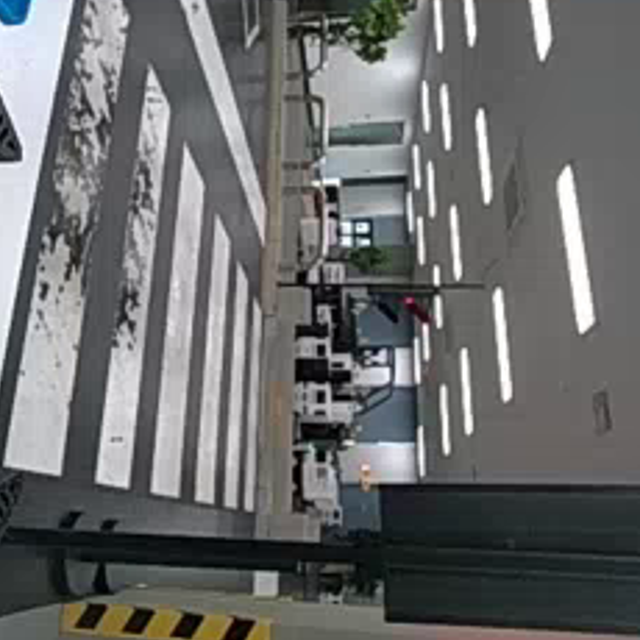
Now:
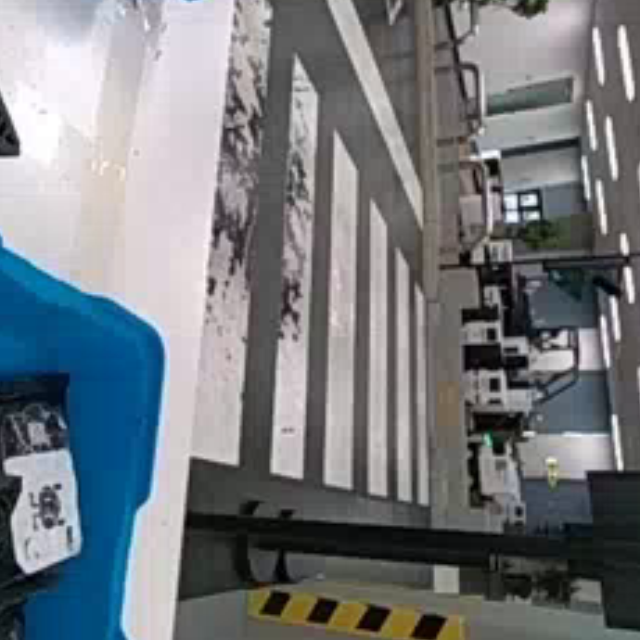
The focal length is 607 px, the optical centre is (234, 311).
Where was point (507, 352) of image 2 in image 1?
[334, 366]
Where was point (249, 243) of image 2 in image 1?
[87, 249]
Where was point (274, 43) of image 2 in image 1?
[128, 50]
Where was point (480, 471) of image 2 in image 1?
[303, 478]
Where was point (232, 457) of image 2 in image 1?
[55, 468]
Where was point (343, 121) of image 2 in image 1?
[194, 135]
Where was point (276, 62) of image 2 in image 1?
[130, 70]
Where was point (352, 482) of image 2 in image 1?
[179, 491]
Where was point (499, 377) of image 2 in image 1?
[325, 389]
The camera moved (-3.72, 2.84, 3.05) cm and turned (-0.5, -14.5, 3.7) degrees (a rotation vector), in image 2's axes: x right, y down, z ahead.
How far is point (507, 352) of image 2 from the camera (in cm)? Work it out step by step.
Match in image 1: (334, 366)
Lens distortion: small
Corrected for the turn = (334, 366) rotated by (0.5, 14.5, -3.7) degrees = (506, 352)
Disparity in x = 506 - 507 = -1 px, too small to triangulate
Depth by eye ≈ 920.6 cm
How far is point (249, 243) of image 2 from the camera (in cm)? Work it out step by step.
Match in image 1: (87, 249)
Lens distortion: small
Corrected for the turn = (87, 249) rotated by (0.5, 14.5, -3.7) degrees = (240, 250)
Disparity in x = 240 - 249 = -9 px, too small to triangulate
Depth by eye ≈ 257.8 cm
